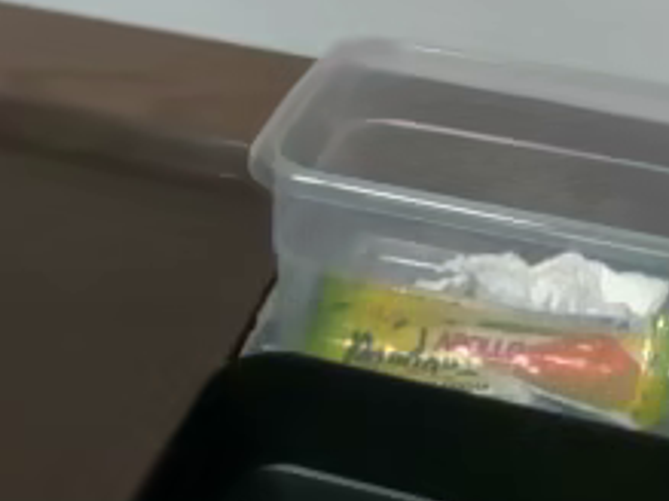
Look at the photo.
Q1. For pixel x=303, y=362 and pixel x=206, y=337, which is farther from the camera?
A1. Pixel x=206, y=337.

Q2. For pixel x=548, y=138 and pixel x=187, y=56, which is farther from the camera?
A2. Pixel x=187, y=56.

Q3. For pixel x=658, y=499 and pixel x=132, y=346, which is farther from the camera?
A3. Pixel x=132, y=346.

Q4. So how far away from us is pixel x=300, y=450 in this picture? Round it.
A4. 33 centimetres.

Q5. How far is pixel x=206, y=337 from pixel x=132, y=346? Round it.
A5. 3 centimetres.

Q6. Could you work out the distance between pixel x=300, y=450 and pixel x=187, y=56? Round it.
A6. 36 centimetres.

